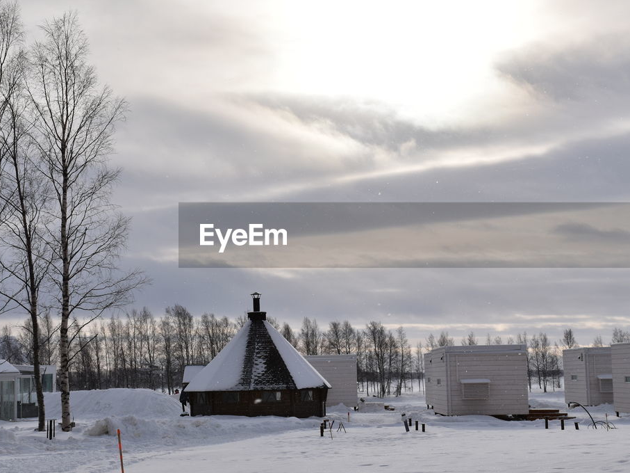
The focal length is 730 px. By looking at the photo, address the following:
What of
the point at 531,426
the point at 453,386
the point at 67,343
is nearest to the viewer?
the point at 67,343

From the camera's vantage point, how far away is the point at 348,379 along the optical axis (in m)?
47.2

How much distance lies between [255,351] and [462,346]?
11075mm

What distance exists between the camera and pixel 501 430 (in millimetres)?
29379

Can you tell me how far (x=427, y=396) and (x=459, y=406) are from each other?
7.41 metres

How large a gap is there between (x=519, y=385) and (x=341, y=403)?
12774 millimetres

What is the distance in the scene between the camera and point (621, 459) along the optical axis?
14.3 meters

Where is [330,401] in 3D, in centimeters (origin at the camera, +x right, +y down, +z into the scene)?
(102, 1058, 4665)

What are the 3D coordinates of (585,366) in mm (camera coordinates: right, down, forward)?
(17259, 8323, 46532)

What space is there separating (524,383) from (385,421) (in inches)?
332

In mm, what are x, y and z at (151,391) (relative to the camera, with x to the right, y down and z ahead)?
(-10991, 10454, 48915)

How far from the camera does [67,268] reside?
26.9m

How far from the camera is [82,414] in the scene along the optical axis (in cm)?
4412

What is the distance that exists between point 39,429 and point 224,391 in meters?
9.07

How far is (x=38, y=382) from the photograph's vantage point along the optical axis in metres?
31.0

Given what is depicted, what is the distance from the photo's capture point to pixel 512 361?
38.2 metres

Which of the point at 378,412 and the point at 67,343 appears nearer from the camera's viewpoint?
the point at 67,343

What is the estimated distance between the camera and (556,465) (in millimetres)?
14344

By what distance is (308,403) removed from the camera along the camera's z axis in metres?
35.7

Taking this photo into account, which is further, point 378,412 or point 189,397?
point 378,412

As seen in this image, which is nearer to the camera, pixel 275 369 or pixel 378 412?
pixel 275 369

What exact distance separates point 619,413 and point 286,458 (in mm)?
26260

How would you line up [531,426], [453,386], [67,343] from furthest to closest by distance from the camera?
1. [453,386]
2. [531,426]
3. [67,343]
